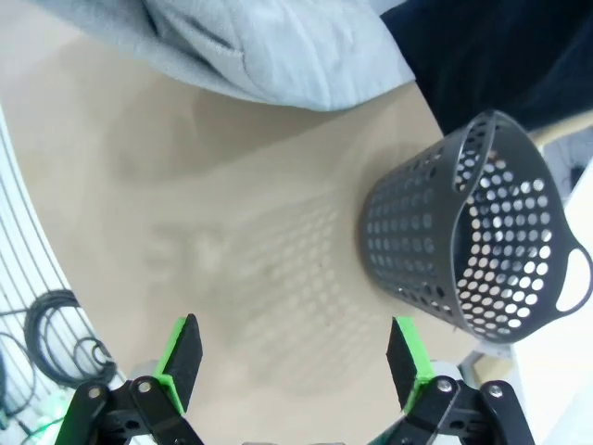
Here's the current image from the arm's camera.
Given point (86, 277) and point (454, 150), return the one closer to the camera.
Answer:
Point (454, 150)
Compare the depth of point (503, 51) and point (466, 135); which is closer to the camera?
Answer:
Point (466, 135)
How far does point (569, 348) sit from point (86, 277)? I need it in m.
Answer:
1.136 m
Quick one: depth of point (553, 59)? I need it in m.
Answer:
0.316 m
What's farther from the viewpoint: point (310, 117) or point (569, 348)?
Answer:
Point (569, 348)
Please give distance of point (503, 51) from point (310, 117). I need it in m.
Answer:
0.307 m
